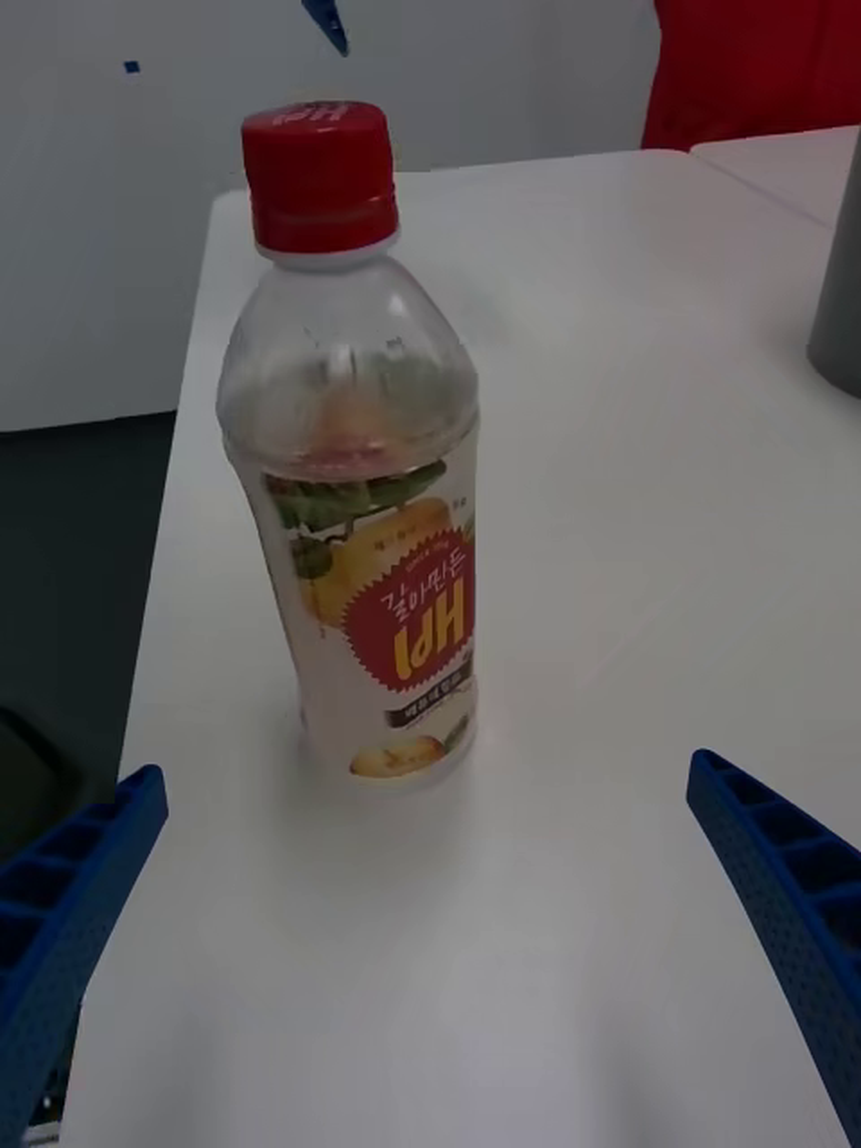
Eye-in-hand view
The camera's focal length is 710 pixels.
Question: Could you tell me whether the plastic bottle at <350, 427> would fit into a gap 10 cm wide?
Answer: Yes

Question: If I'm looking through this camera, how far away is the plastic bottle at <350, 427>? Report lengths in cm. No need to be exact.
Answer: 16 cm

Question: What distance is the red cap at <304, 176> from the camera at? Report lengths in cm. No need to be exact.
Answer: 14 cm

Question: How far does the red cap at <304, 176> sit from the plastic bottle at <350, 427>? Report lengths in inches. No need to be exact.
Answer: 2 in

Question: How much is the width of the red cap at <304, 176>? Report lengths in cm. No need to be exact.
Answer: 3 cm

